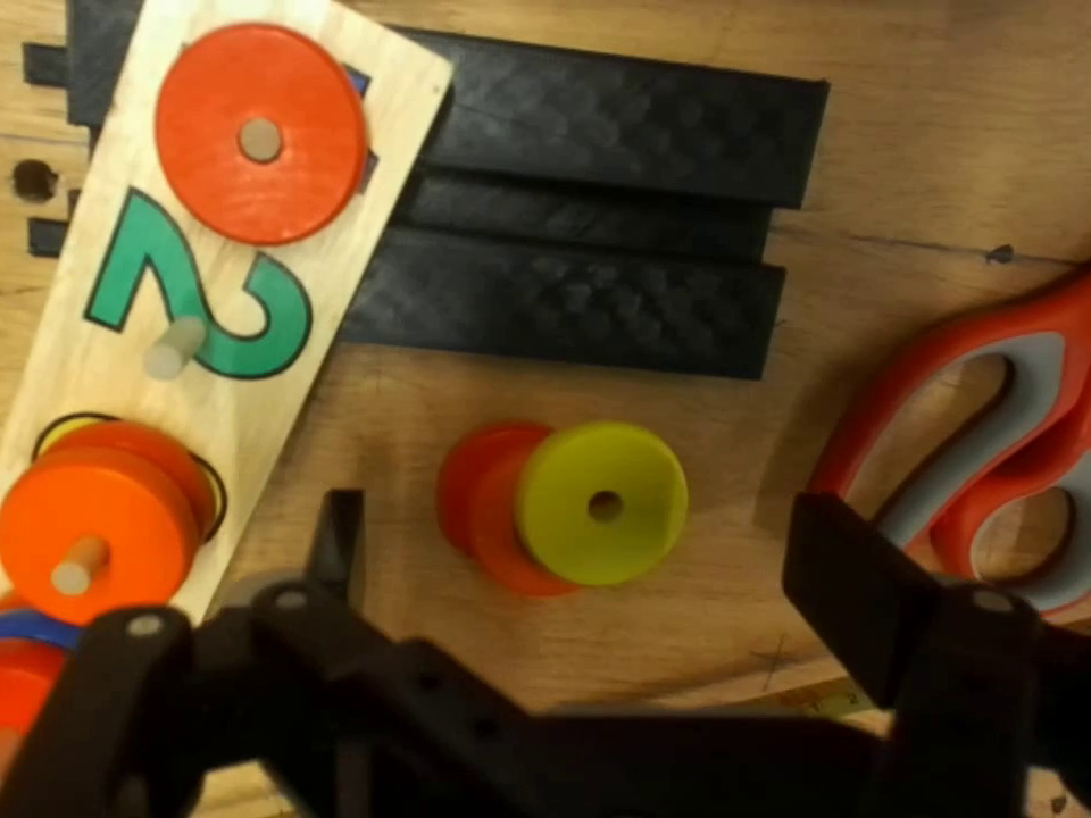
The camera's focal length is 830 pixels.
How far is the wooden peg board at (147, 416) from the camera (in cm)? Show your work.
Real size ≈ 5.2 cm
Edge pixels: (23, 375), (277, 459)
Size in pixels = √((277 − 23)² + (459 − 375)²) = 268 px
Distance from the camera = focal length × real size ÷ size in pixels = 830 × 5.2 ÷ 268 = 16.1 cm
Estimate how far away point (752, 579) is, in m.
0.218
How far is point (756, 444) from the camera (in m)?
0.208
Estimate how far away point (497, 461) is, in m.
0.184
